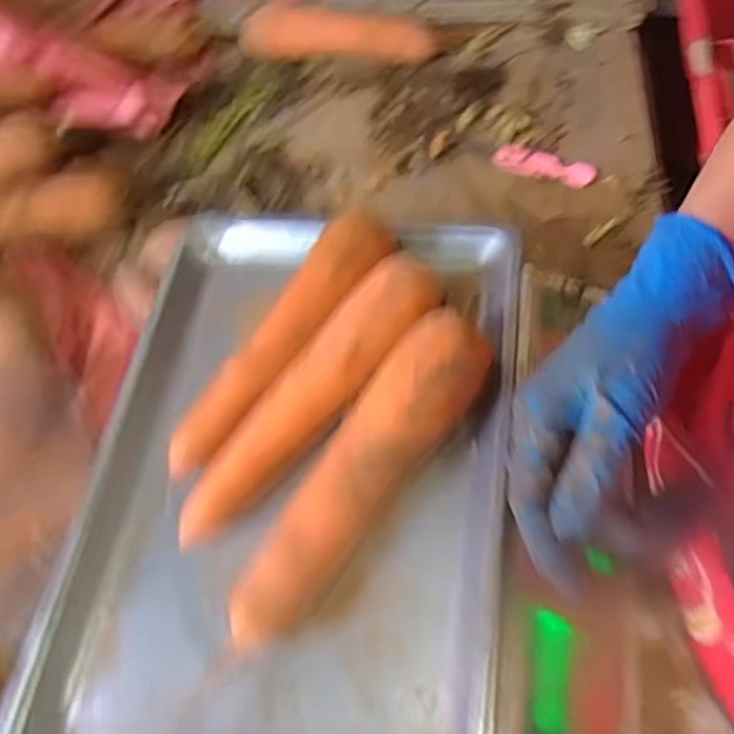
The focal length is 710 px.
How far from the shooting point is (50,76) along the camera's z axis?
70.5cm

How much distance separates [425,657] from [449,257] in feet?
0.805

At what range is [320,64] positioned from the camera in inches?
28.02

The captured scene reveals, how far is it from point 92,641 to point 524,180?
0.451 meters

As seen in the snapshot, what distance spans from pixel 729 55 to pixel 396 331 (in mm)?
483

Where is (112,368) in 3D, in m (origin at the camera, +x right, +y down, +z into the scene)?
(-0.187, -0.005, 0.616)

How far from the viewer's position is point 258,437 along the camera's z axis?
1.459 ft

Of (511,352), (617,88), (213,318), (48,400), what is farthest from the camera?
(617,88)

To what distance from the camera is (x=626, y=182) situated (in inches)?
23.05

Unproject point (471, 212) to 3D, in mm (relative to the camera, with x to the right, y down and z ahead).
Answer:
(94, -138, 607)

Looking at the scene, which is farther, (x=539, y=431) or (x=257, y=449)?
(x=257, y=449)

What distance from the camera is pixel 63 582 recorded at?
1.511ft

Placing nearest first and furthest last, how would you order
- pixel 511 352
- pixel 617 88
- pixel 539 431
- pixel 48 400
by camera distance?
pixel 539 431 → pixel 511 352 → pixel 48 400 → pixel 617 88

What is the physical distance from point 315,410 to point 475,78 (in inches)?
16.04

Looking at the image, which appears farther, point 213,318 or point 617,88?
point 617,88

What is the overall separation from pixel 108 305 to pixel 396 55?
357 mm

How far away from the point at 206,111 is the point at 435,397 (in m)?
0.442

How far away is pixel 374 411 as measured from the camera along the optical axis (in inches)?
16.00

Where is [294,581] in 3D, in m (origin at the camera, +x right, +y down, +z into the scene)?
(-0.031, 0.108, 0.400)

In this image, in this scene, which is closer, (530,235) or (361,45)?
(530,235)

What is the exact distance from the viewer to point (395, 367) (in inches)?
16.21

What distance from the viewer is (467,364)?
41.1cm

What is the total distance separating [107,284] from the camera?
64.6 centimetres
